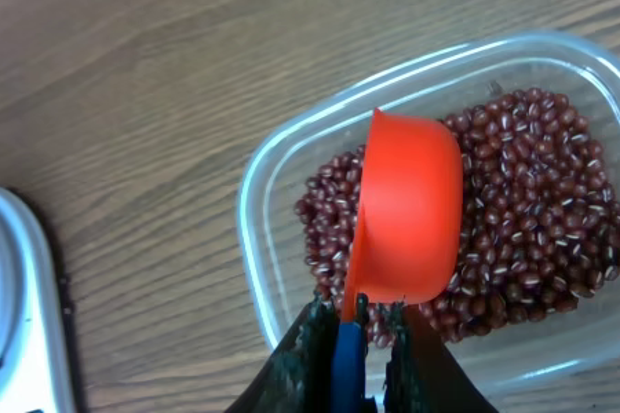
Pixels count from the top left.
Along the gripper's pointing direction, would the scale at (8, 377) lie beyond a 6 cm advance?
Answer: yes
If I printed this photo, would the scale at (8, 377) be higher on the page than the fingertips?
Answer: no
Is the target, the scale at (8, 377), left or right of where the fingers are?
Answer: left
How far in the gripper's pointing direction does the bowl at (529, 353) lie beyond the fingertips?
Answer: 1.5 in
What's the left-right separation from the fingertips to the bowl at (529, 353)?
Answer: right: 2.1 in
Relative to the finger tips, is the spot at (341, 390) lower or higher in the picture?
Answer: lower
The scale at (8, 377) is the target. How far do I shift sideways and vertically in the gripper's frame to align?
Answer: left: 8.8 in, then down: 6.4 in
